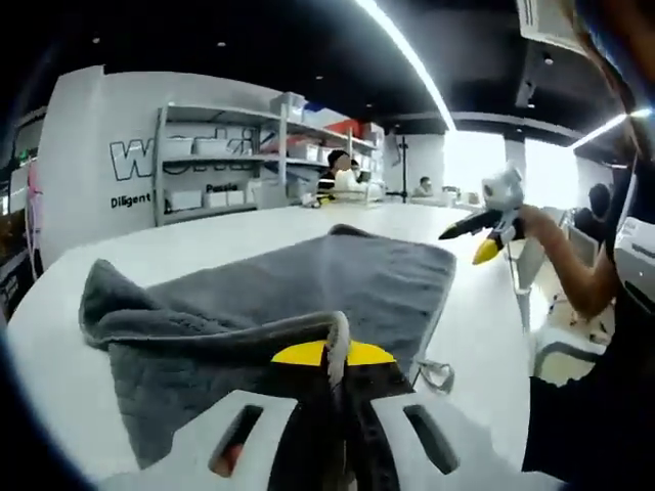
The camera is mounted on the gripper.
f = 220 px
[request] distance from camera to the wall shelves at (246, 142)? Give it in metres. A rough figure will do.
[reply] ~2.7 m
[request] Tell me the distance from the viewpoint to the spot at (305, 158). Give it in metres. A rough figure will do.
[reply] ~3.0 m
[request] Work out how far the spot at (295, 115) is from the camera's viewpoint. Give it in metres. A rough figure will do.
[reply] ~2.6 m
